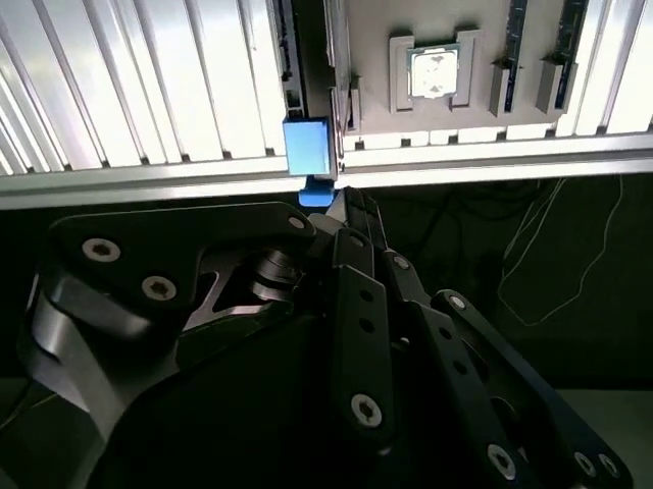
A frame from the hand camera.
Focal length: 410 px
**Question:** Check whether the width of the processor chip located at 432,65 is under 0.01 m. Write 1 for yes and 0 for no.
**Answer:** 0

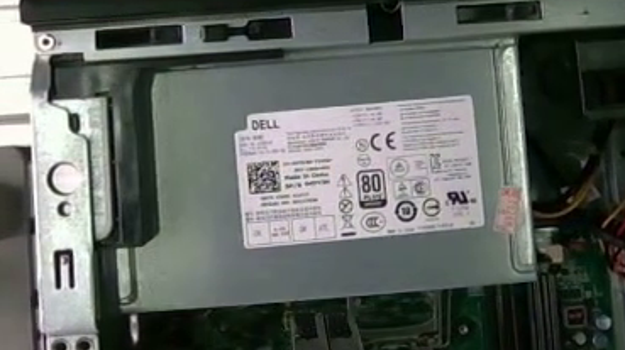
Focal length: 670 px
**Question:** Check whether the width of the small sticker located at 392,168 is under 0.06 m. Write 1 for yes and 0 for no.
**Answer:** 1

